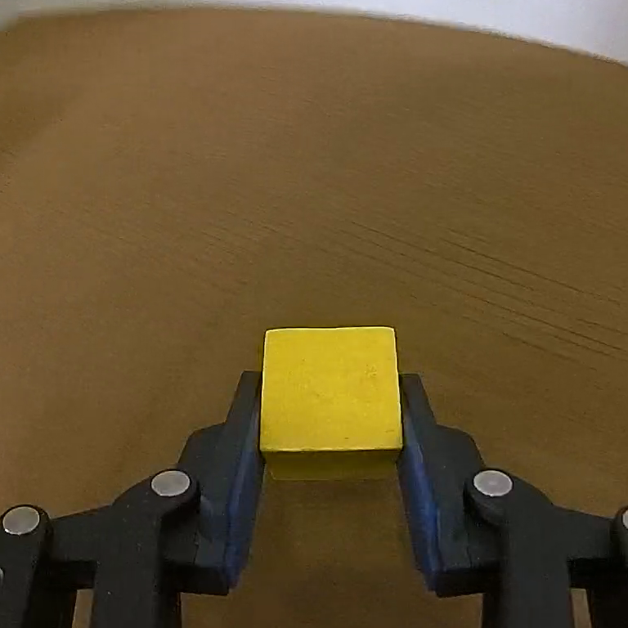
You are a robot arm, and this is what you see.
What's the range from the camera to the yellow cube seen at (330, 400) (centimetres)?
10.5
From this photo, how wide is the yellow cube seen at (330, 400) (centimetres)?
3.0
